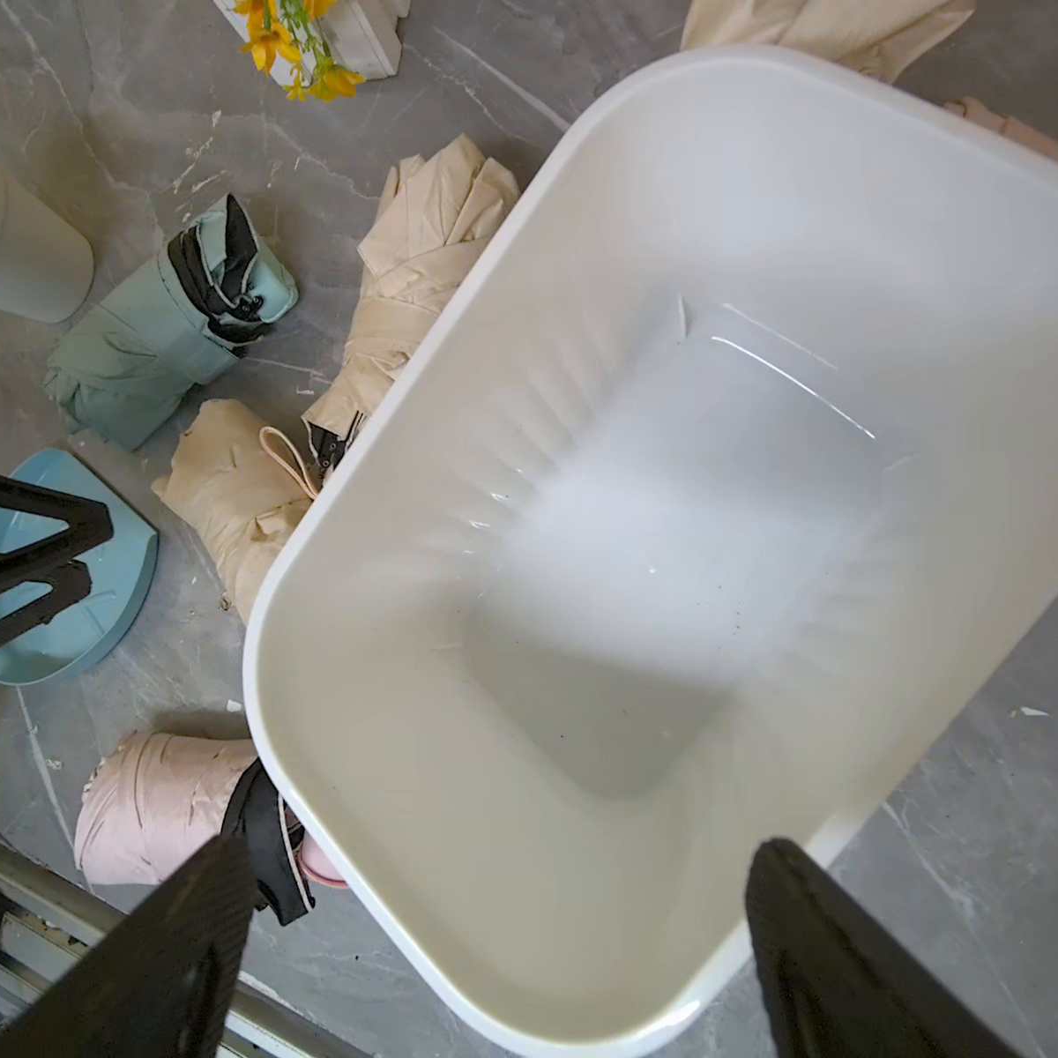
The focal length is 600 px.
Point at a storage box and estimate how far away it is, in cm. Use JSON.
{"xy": [264, 641], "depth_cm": 19.3}
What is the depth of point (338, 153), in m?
0.384
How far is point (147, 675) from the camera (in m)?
0.384
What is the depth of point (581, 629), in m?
0.297
